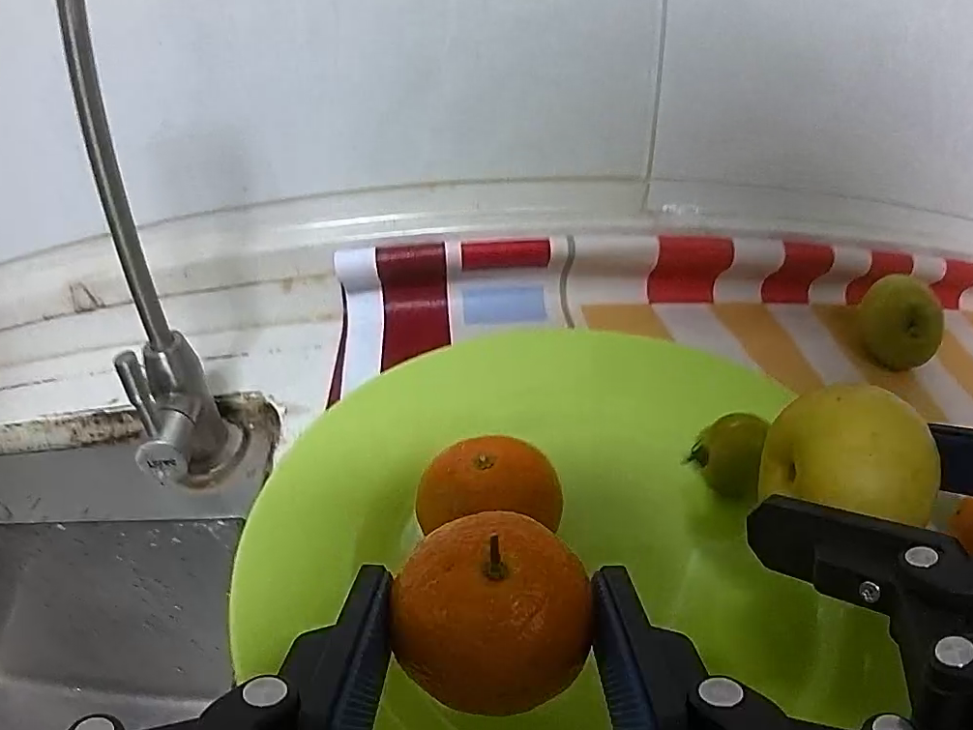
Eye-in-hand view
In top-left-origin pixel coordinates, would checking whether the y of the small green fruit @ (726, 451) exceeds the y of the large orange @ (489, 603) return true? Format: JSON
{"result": "no"}
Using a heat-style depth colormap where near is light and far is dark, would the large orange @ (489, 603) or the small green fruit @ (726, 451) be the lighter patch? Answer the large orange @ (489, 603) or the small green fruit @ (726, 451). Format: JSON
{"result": "the large orange"}
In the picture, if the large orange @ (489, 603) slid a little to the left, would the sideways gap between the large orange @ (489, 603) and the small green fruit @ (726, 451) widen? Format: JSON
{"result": "yes"}
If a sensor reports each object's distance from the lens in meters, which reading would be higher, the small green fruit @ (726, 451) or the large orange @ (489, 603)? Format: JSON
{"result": "the small green fruit"}
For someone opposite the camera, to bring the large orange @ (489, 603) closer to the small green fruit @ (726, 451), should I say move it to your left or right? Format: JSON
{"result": "left"}
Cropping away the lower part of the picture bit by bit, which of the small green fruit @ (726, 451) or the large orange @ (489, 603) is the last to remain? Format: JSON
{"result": "the small green fruit"}
